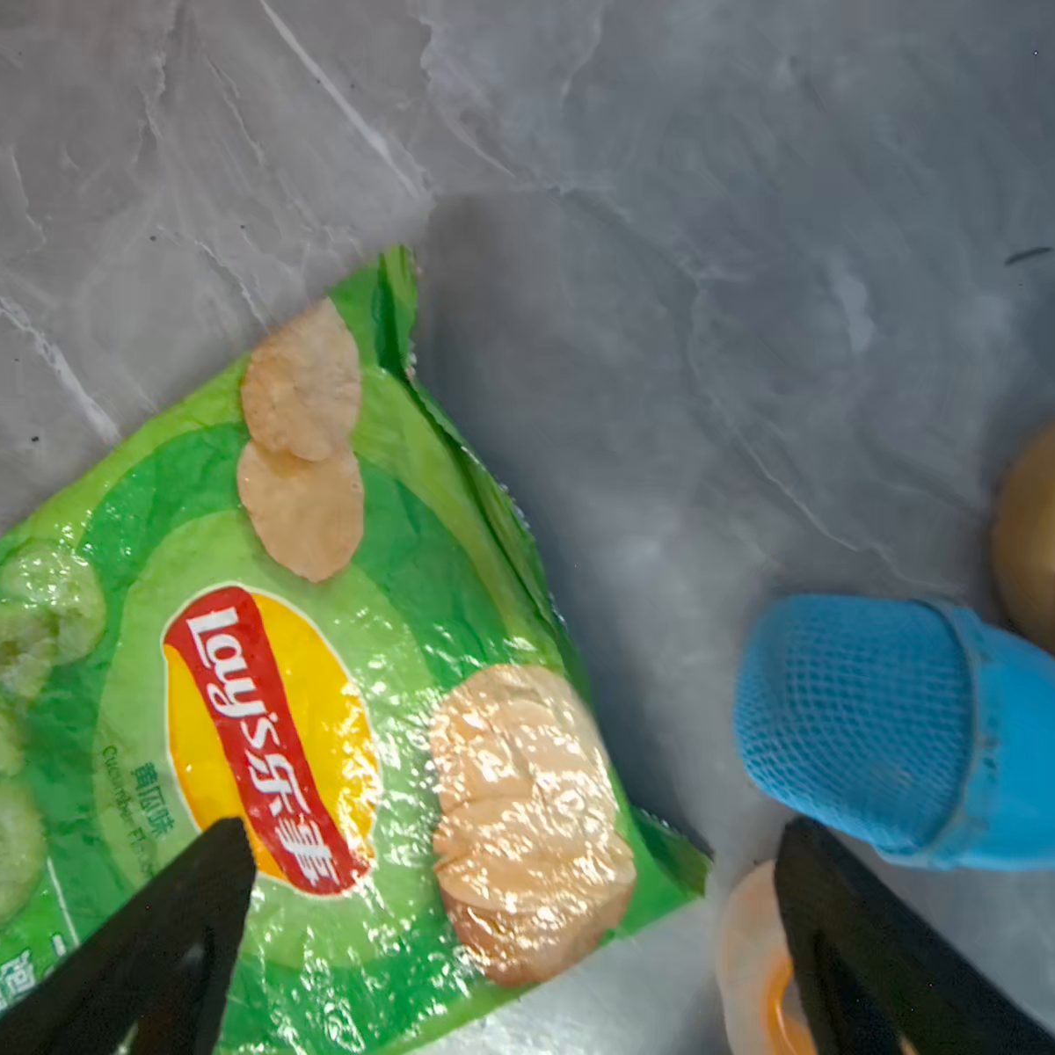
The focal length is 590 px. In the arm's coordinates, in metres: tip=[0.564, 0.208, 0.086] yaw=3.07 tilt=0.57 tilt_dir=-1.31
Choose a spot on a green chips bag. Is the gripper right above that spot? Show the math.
Green chips bag: pixel (130, 687)
Going straight down, the gripper lands at: (542, 760)
Error right in the image: about -0.127 m
Error up in the image: about 0.007 m
Image right, in the arm's axes = (cos(yaw), sin(yaw)) = (cos(3.07), sin(3.07)) = (-0.997, 0.072)
Image up, in the arm's axes = (-sin(yaw), cos(yaw)) = (-0.072, -0.997)
Move = error right * image right + error up * image up = -0.127 * (-0.997, 0.072) + 0.007 * (-0.072, -0.997) = (0.126, -0.016) m
Goal = tip + move = (0.564, 0.208) + (0.126, -0.016) = (0.690, 0.192) m
Length of the move = sqrt(0.126^2 + (-0.016)^2) = 0.127 m
Lined up (within 0.02 m)? 0.127 >= 0.02, so no
